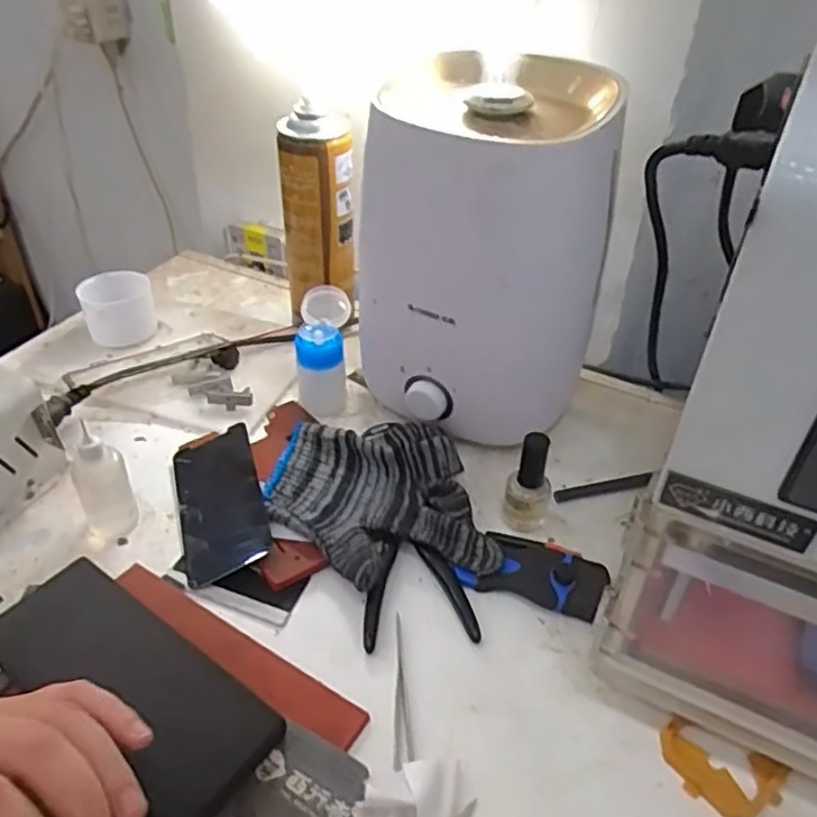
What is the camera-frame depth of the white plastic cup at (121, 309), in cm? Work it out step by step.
Edges: (81, 309), (155, 309)
True size across the view ≈ 7.3 cm
Size in pixels = 155 - 81 = 74 px
Focal length ≈ 710 px
Distance from the camera = focal length × true size / size in pixels = 710 × 7.3 / 74 = 70.0 cm
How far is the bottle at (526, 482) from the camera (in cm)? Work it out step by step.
Edges: (538, 432), (522, 532)
True size across the view ≈ 7.3 cm
Size in pixels = √((538 - 522)² + (532 - 432)²) = 101 px
Distance from the camera = focal length × true size / size in pixels = 710 × 7.3 / 101 = 51.3 cm
